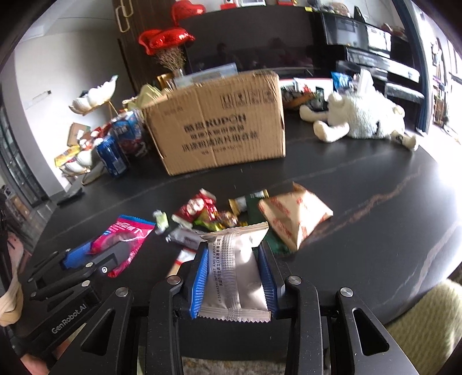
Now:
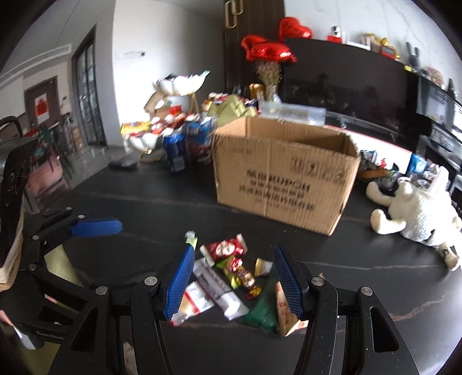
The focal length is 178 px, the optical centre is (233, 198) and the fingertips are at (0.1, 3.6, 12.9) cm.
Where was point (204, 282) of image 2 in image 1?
[192, 243]
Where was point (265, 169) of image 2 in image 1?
[200, 117]
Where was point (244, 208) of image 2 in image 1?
[195, 168]
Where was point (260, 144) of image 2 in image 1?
[187, 95]
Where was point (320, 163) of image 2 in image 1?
[245, 90]
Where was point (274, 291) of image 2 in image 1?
[260, 214]
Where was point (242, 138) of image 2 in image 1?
[170, 99]
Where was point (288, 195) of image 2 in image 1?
[229, 133]
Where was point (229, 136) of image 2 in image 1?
[158, 103]
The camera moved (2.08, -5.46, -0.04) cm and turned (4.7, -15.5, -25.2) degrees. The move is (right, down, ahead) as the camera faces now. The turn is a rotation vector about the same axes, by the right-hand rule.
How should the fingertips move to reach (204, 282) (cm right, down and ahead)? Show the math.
Same point in image 1: (192, 243)
Lens distortion: too large to triangulate
Depth by eye ~ 21.2 cm
Right of the camera ~ -3.8 cm
Down from the camera ~ 11.0 cm
Offset = (right, down, depth) - fingertips = (-3.8, 11.0, 21.2) - (0.1, 3.6, 12.9) = (-3.9, 7.4, 8.3) cm
Would the fingertips close on that exact spot? no
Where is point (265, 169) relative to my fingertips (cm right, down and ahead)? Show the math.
Same point in image 1: (200, 117)
Lens distortion: too large to triangulate
Depth by eye ~ 26.8 cm
Right of the camera ~ 4.9 cm
Down from the camera ~ -4.5 cm
Offset = (right, down, depth) - fingertips = (4.9, -4.5, 26.8) - (0.1, 3.6, 12.9) = (4.8, -8.1, 13.9) cm
Would the fingertips close on that exact spot? no
